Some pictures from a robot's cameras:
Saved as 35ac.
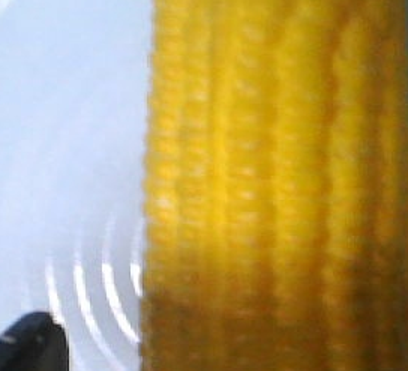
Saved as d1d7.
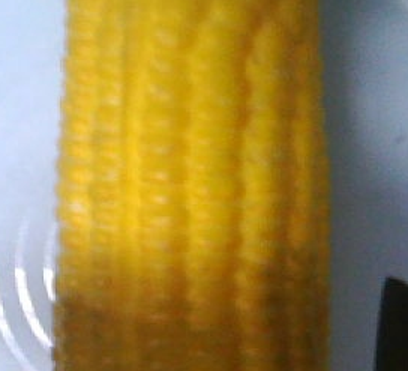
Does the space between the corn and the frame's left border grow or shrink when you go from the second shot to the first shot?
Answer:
Grow
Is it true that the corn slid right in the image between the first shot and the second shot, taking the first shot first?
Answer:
No
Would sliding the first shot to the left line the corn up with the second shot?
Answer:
Yes
